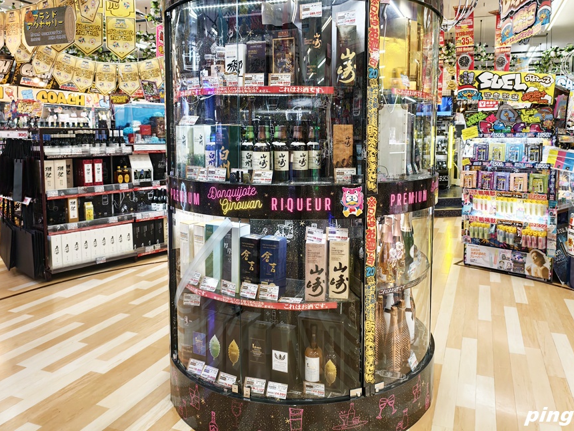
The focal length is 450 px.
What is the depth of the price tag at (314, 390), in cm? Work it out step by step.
Endpoints: (304, 389), (324, 389)
Real span ≈ 10.1 cm
Apparent span = 324 − 304 = 20 px
Depth = focal length × real span ÷ apparent span = 450 × 10.1 ÷ 20 = 227.2 cm
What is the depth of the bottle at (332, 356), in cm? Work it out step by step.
Endpoints: (333, 331), (331, 389)
Real span ≈ 29.6 cm
Apparent span = √((333 − 331)² + (389 − 331)²) = 58 px
Depth = focal length × real span ÷ apparent span = 450 × 29.6 ÷ 58 = 229.7 cm
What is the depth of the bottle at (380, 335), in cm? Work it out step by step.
Endpoints: (379, 295), (378, 365)
Real span ≈ 40.7 cm
Apparent span = √((379 − 378)² + (365 − 295)²) = 70 px
Depth = focal length × real span ÷ apparent span = 450 × 40.7 ÷ 70 = 261.6 cm
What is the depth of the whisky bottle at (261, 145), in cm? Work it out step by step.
Endpoints: (259, 125), (262, 171)
Real span ≈ 22.0 cm
Apparent span = √((262 − 259)² + (171 − 125)²) = 46 px
Depth = focal length × real span ÷ apparent span = 450 × 22.0 ÷ 46 = 215.2 cm
